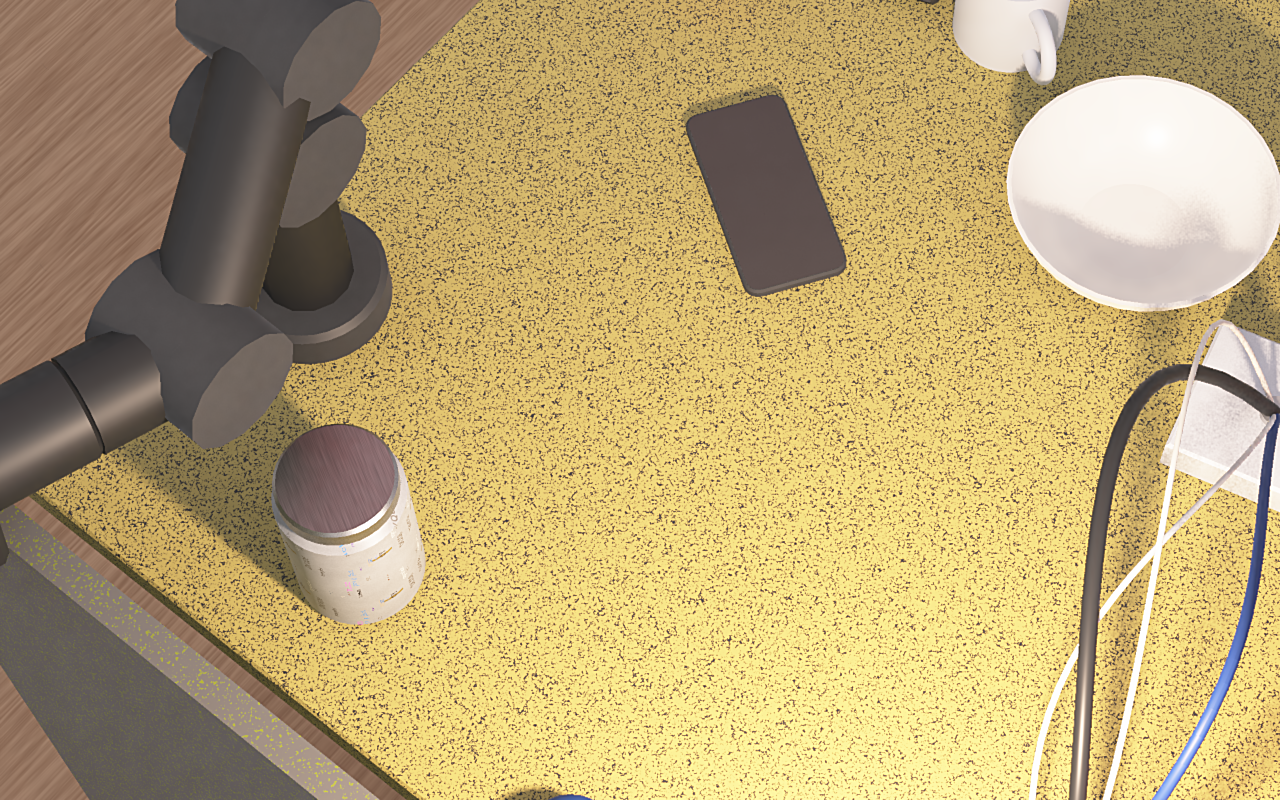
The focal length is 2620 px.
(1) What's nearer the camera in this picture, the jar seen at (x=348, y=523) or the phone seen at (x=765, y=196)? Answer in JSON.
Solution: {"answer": "jar"}
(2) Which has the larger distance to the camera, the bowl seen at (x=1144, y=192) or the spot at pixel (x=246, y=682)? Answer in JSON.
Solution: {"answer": "spot at pixel (x=246, y=682)"}
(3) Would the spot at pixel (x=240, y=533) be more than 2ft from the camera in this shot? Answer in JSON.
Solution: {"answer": true}
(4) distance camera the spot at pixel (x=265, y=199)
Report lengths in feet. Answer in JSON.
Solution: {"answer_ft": 4.8}
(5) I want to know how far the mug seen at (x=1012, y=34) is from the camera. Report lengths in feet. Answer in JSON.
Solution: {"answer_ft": 5.7}
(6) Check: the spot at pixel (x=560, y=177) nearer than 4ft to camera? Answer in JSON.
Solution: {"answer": false}
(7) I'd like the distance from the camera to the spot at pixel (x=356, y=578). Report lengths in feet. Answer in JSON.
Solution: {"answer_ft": 5.1}
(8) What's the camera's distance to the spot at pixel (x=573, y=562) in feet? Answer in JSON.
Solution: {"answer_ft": 5.3}
